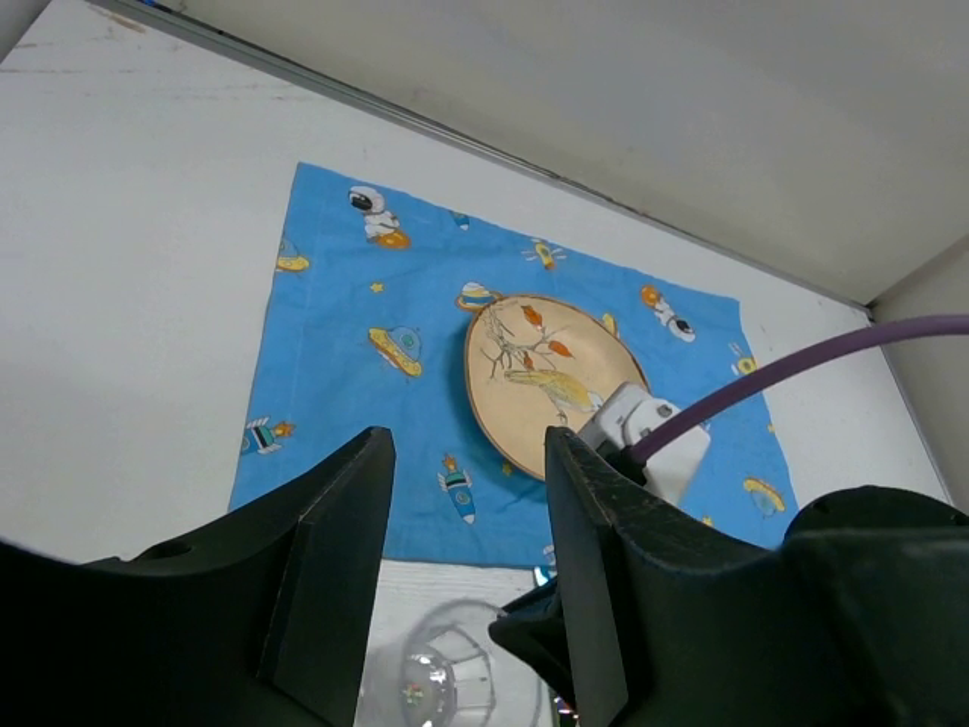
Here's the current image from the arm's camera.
gripper pushed 5.4 inches where it points... still short of the tan plate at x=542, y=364? Format: JSON Answer: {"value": true}
Horizontal alignment with the tan plate requires moving which way, left or right? Format: JSON Answer: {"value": "right"}
How far forward of the tool tip is the blue cartoon-print placemat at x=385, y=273, along the tool axis, in inches? Format: JSON Answer: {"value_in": 12.6}
